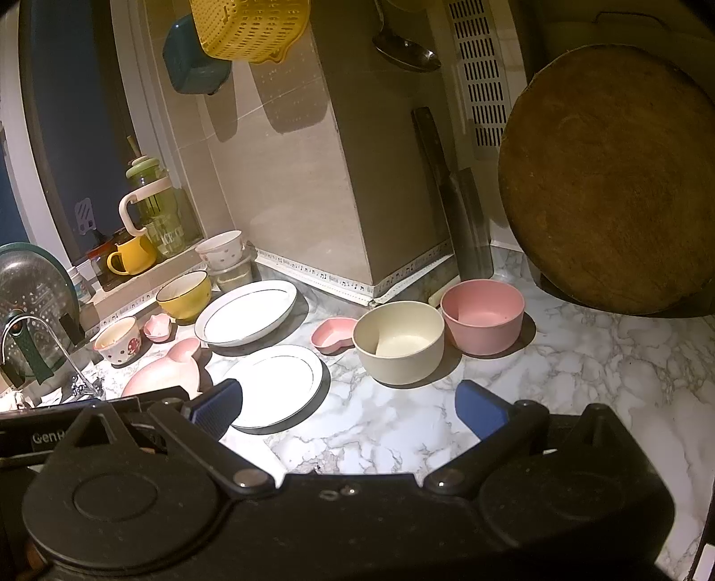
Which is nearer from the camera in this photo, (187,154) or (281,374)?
(281,374)

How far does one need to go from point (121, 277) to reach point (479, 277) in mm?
781

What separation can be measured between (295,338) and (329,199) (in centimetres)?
23.0

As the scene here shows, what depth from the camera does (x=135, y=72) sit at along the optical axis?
554 mm

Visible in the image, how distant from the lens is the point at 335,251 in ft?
1.610

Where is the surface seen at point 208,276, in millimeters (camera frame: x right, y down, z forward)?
(-310, -58, 679)

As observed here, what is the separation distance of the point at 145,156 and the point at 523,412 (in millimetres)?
833

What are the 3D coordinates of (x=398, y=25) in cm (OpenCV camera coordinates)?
(6.8, -40.0, 35.1)

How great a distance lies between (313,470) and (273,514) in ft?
0.994

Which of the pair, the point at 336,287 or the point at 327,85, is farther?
the point at 336,287

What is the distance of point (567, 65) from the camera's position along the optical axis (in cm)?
25.1

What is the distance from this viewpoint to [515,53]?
33.2cm

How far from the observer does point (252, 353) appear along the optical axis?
516 mm

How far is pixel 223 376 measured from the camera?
0.487m

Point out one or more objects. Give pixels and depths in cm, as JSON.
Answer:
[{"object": "pink bowl", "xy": [483, 315], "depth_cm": 46.1}, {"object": "cream bowl", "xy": [398, 342], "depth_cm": 46.3}, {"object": "round board", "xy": [612, 179], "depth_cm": 30.0}]

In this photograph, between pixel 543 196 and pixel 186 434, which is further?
pixel 543 196

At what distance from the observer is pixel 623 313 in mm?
384

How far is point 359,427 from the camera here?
35.6 centimetres
